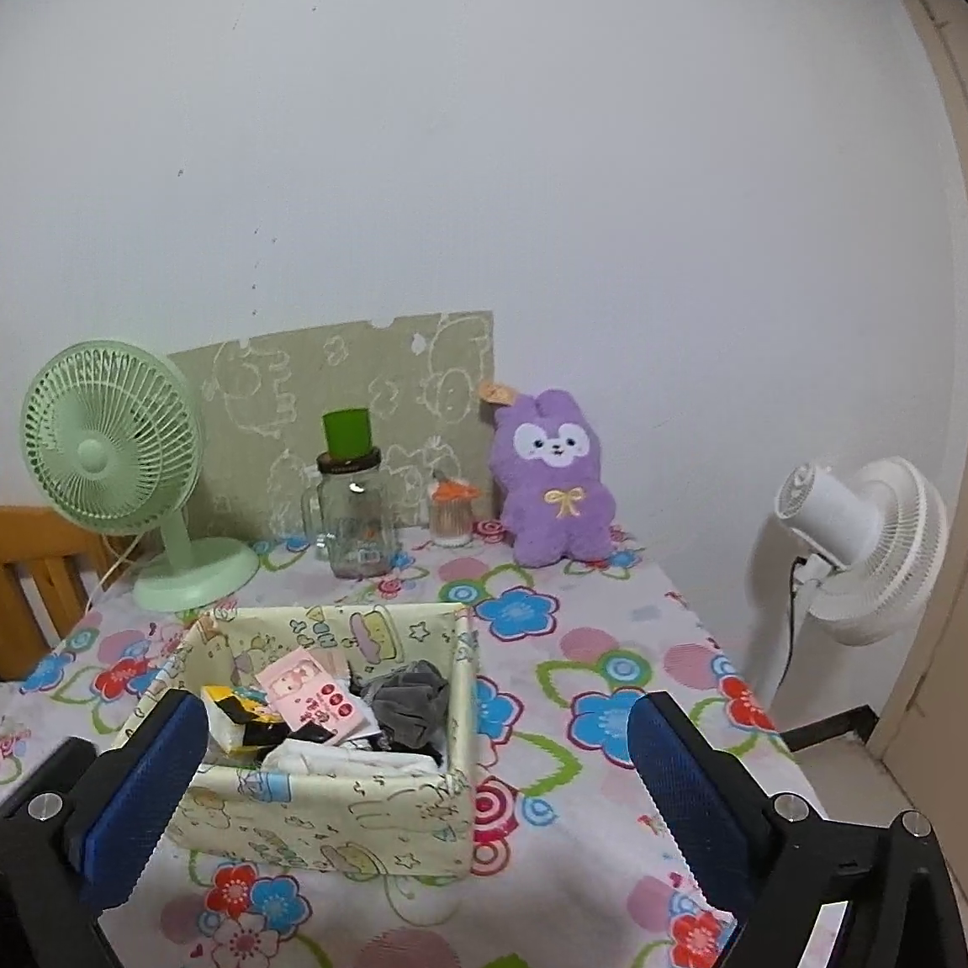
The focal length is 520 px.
Prompt: Measured from the camera's view, what's the offset of the pink printed card @ (312, 689) from the purple plush rabbit @ (552, 478) in left/right, up/down and forward/back? Give it in centimetres. Round it.
Response: left by 22 / down by 17 / back by 26

Prompt: Which is it in the photo: is the purple plush rabbit to the left or to the right of the cream cartoon-print fabric box @ (329, 823)?
Response: right

Prompt: If the gripper picked up the purple plush rabbit, would it bring it closer to the camera or farther from the camera to place it at the grey crumpled cloth @ (409, 701)?
Response: closer

Prompt: If the pink printed card were pushed to the green cap @ (348, 433), would it move closer to the viewer or farther from the viewer?
Response: farther

Prompt: With the gripper fingers opening to 20 centimeters, is the purple plush rabbit narrow enough to fit between them? Answer yes or no.
Response: Yes

Prompt: Seen in the photo, is the green cap @ (348, 433) positioned left or right of the mint-green desk fan?
Response: right

